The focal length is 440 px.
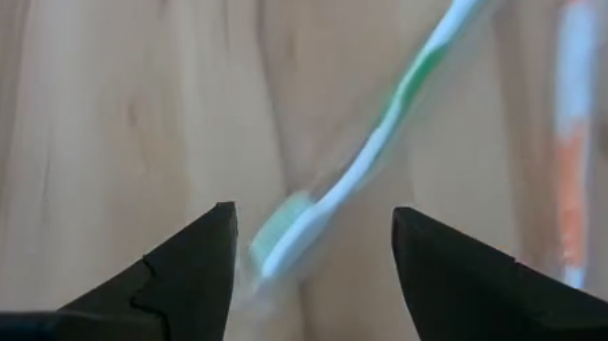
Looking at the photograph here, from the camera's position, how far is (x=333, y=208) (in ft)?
0.552

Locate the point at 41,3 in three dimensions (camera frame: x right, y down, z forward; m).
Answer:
(-0.096, -0.061, 0.149)

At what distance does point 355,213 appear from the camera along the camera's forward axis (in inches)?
6.76

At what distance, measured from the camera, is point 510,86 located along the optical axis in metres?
0.190

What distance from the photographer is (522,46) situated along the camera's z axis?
0.192 meters

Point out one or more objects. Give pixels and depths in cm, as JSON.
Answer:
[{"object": "green toothbrush", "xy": [380, 143], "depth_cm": 17.5}]

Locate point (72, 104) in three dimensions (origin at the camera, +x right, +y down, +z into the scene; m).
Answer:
(-0.083, -0.024, 0.150)

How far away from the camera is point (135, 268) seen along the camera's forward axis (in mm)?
72

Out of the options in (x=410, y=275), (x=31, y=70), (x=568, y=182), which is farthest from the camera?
(x=568, y=182)

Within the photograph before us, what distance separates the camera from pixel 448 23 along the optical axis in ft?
0.598

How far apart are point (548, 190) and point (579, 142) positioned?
2.7 cm

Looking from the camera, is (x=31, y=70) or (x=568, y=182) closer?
(x=31, y=70)

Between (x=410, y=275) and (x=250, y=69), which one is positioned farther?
(x=250, y=69)

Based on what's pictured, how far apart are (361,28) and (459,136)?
0.060 metres

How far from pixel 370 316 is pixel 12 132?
14.6 centimetres

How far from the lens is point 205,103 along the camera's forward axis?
0.161m

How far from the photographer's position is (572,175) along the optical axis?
192 mm
